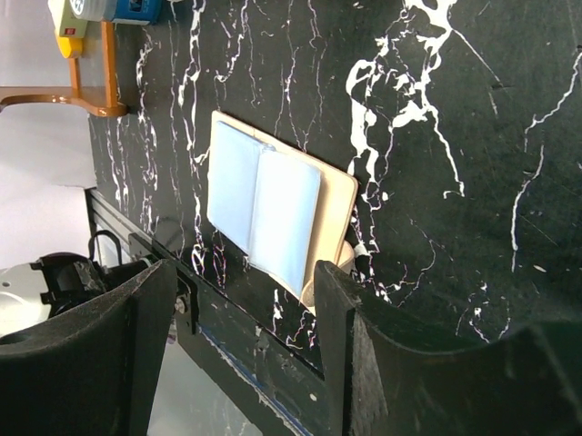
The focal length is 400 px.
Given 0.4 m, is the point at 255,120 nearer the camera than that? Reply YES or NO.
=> YES
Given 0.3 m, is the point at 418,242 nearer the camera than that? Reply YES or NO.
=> YES
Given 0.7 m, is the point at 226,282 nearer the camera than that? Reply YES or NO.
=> YES
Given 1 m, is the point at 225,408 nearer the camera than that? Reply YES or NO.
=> YES
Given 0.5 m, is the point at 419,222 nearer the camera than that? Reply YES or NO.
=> YES
